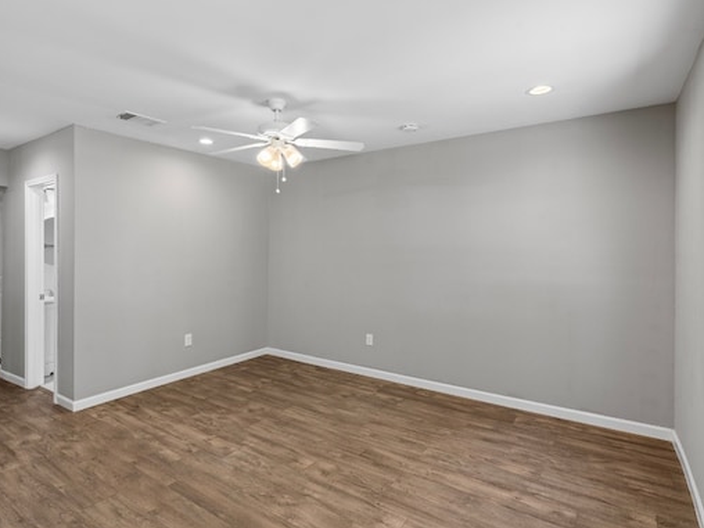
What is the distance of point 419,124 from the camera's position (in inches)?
142

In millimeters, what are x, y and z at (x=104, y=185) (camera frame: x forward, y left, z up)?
(3740, 2302, 735)

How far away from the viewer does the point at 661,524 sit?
223cm

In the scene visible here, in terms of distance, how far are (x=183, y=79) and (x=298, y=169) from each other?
2654mm

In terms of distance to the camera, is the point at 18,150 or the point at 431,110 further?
the point at 18,150

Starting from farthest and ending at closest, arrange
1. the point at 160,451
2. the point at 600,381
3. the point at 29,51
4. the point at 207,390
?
the point at 207,390 → the point at 600,381 → the point at 160,451 → the point at 29,51

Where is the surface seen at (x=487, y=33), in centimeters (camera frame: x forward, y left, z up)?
(211, -69, 117)

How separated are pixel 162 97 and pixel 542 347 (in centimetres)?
367

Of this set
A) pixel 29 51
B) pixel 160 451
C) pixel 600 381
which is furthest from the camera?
pixel 600 381

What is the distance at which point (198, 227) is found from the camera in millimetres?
4629

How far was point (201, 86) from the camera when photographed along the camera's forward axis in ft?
8.93

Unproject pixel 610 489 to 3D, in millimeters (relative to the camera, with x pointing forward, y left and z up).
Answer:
(2539, -1544, -1353)

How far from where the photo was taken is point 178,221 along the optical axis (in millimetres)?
4396

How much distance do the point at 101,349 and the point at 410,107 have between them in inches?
137

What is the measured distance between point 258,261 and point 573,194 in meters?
3.68

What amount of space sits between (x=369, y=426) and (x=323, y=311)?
6.16 feet

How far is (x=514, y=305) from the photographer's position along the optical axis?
3804 millimetres

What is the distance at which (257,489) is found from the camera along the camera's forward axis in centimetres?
247

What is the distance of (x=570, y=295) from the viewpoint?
354cm

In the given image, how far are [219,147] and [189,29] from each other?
2.46 m

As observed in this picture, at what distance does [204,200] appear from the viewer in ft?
15.4

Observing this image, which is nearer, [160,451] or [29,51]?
[29,51]

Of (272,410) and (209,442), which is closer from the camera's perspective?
(209,442)
